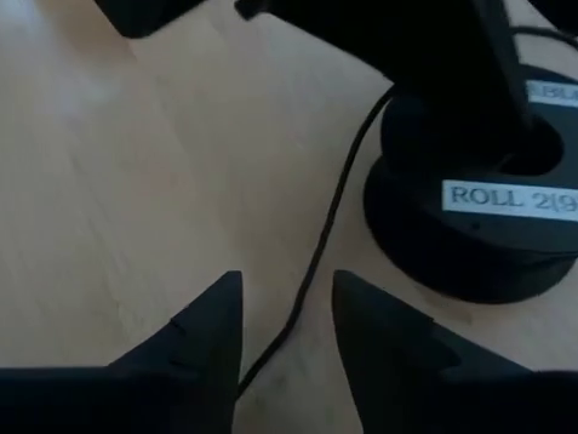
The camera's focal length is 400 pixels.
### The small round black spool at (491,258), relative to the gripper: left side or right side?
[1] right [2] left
1

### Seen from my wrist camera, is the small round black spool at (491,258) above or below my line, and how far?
0.010 meters up

